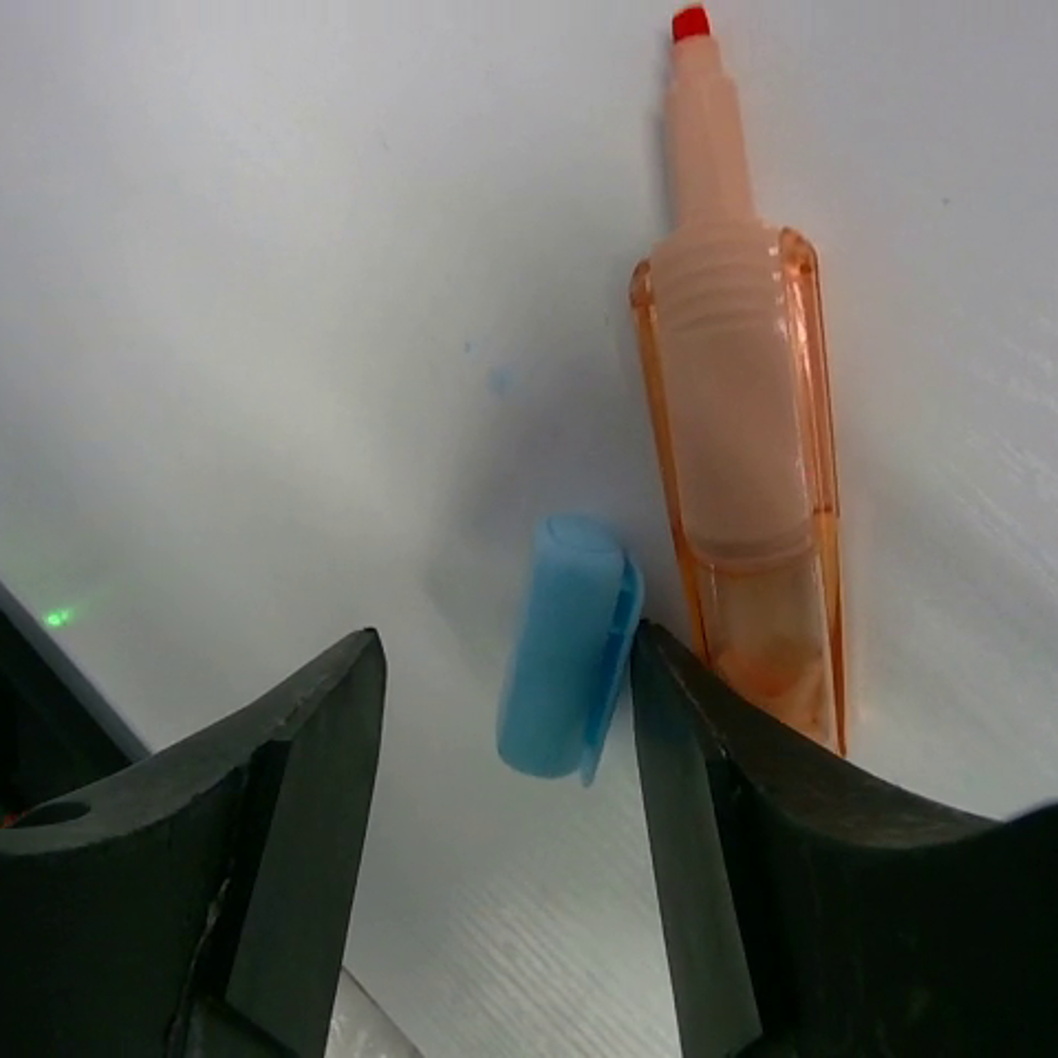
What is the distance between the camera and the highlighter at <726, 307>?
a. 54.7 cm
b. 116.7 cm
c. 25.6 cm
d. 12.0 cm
d. 12.0 cm

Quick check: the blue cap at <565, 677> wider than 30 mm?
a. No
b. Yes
a. No

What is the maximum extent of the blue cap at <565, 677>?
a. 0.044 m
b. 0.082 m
a. 0.044 m

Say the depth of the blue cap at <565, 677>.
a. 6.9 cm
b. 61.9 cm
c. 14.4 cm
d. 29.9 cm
c. 14.4 cm

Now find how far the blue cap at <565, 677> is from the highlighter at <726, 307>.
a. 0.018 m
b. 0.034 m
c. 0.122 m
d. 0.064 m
d. 0.064 m

